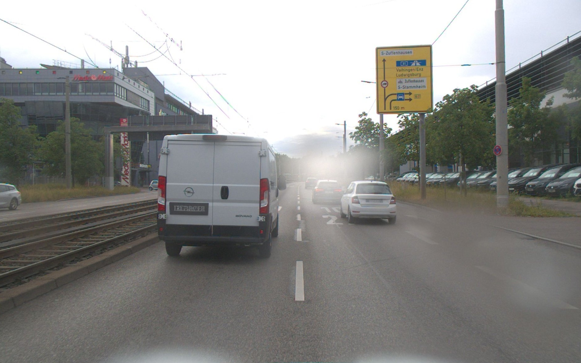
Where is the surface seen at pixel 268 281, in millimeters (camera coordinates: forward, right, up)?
(7490, -327, -1421)

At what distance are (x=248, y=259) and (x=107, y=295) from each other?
3.14 meters

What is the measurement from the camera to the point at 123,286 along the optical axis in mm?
6935

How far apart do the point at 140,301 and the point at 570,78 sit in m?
32.6

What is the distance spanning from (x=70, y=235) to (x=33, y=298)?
22.6ft

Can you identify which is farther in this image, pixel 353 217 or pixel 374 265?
pixel 353 217

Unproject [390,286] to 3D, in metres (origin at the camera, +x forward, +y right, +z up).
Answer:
(7.15, 1.42, -1.42)

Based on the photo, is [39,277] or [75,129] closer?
[39,277]

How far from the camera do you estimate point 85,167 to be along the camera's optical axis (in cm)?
5350

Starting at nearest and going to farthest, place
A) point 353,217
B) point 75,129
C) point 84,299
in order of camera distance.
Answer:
point 84,299 < point 353,217 < point 75,129

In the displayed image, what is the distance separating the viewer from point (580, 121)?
29055 mm

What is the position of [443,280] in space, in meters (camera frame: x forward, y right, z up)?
(7.60, 2.31, -1.42)

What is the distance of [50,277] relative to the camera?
6.78 m

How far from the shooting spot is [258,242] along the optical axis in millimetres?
8120

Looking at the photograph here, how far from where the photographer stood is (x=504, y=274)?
324 inches

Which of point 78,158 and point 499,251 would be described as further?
point 78,158

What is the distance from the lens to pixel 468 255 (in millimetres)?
10240

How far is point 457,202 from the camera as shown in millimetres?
23526

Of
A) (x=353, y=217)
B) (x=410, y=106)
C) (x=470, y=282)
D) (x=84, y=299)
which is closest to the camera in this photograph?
(x=84, y=299)

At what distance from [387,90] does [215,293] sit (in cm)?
2352

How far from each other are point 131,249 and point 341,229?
23.0 feet

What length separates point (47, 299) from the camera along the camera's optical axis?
611cm

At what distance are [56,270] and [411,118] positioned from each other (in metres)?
29.7
